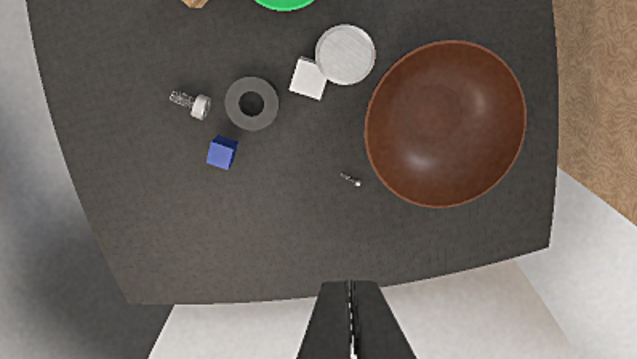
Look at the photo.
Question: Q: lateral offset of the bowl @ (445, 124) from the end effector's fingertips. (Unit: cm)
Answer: 15.0 cm to the right

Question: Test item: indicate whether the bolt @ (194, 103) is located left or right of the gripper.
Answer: left

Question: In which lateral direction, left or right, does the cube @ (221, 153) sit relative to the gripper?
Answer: left

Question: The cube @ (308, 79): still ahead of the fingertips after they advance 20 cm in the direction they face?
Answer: yes

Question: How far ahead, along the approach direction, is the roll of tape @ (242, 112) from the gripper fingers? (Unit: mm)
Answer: 348 mm

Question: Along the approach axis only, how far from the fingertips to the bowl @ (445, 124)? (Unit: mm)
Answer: 362 mm

